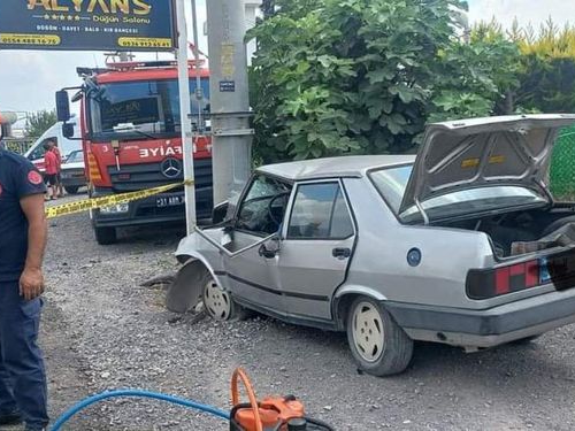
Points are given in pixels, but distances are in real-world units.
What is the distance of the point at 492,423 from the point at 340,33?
18.5 feet

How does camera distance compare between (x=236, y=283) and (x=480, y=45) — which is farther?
(x=480, y=45)

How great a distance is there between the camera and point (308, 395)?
4.69 m

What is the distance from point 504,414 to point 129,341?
10.4 feet

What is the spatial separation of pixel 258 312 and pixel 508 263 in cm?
252

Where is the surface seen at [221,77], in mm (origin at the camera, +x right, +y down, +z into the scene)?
(-748, -1561, 8142)

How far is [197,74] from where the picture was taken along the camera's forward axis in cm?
959

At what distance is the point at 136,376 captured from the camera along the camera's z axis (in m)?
5.23

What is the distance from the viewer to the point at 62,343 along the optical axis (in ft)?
20.4

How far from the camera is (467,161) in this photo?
188 inches

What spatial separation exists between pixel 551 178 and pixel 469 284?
577 centimetres

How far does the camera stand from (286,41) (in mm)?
8883

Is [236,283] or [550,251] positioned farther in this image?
[236,283]

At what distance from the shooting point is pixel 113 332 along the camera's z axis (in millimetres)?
6346

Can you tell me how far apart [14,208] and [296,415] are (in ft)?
6.49

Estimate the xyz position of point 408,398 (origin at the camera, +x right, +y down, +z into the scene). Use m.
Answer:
(0.76, 1.15, 4.51)

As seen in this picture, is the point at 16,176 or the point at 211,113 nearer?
the point at 16,176

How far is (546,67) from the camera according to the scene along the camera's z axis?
1363 centimetres

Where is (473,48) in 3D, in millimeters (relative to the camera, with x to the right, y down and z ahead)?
(2259, -2028, 8717)

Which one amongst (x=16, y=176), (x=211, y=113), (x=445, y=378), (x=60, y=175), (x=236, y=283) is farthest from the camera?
(x=60, y=175)

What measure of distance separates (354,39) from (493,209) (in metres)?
4.36

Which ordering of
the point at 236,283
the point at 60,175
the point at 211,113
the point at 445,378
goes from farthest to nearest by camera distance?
the point at 60,175
the point at 211,113
the point at 236,283
the point at 445,378

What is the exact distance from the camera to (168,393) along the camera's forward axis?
485 cm
